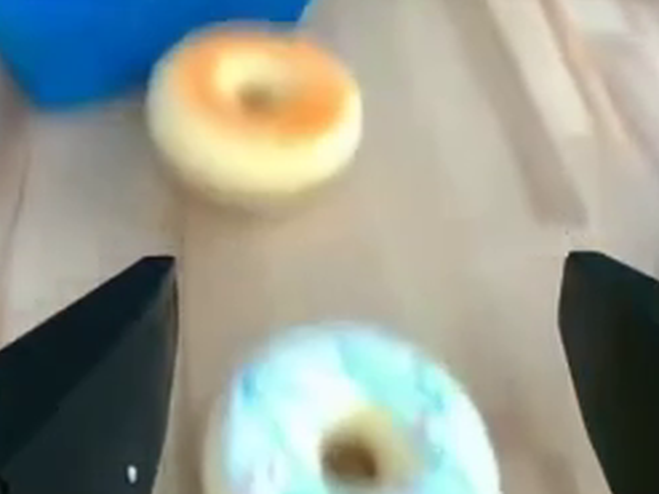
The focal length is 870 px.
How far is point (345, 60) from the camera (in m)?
0.40
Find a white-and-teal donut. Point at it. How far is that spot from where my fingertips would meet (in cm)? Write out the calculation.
Where the fingertips would meet: at (389, 304), depth ≈ 10.9 cm
White-and-teal donut: at (350, 457), depth ≈ 24.0 cm
Forward = object depth - fingertip depth = 24.0 - 10.9 = 13.1 cm
Right of the fingertips ≈ 0.2 cm
Down from the fingertips ≈ 6.5 cm
Distance = √(forward² + right² + down²) = √(13.1² + 0.2² + 6.5²) = 14.6 cm
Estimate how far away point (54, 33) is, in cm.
31.2
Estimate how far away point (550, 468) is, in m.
0.27
